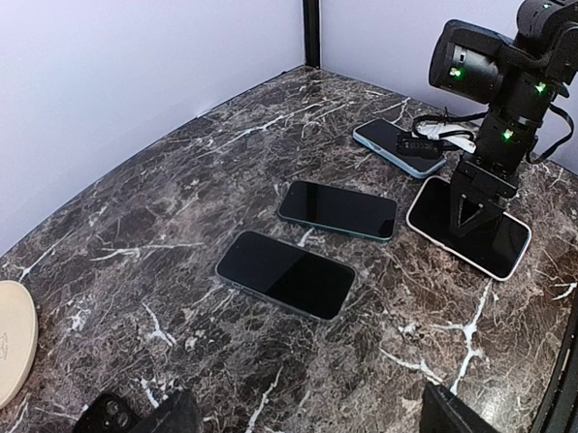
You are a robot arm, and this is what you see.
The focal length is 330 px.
> How far must the jaws travel forward to reach the level of the dark phone at column 354, row 213 (inches)? Number only.
12.9
> Where is the dark phone at column 354, row 213 left-right relative to the gripper fingers, and how far (inches)?
right by 2.4
